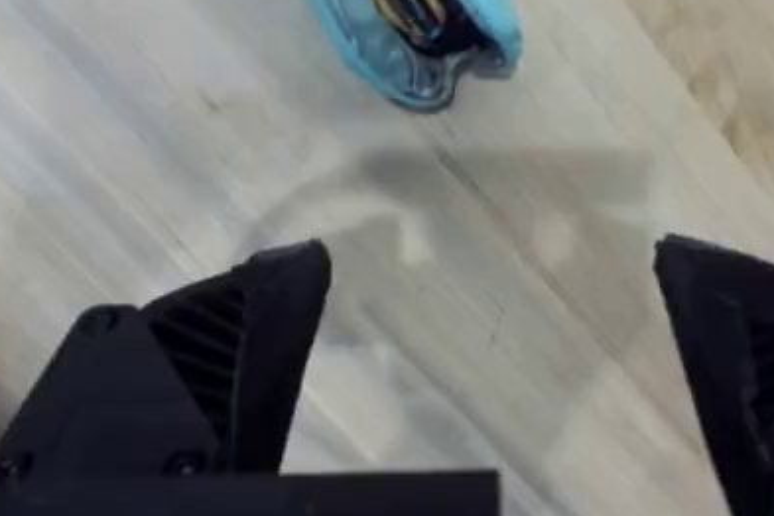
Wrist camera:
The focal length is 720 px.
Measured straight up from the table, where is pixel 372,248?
It's 0.0 cm up.
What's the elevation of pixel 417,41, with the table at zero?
It's 3.5 cm up.
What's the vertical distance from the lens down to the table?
The camera is at 40.5 cm.
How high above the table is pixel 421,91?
It's 5.1 cm up.
